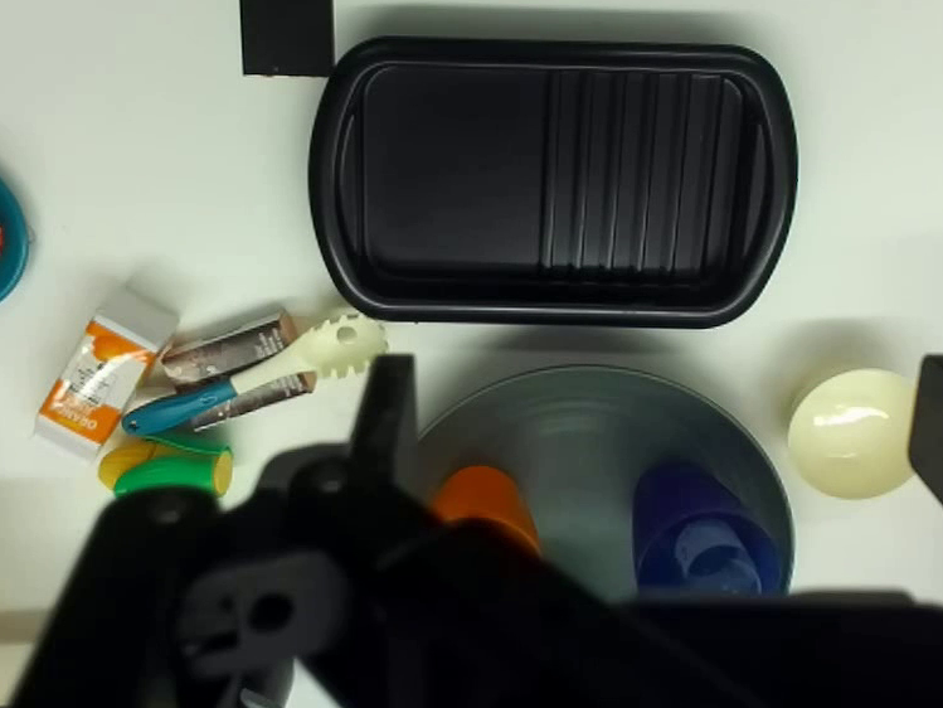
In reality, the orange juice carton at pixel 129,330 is 3.7 centimetres wide.
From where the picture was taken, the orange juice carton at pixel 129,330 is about 49.6 centimetres away.
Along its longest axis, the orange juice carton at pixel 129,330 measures 9.3 centimetres.
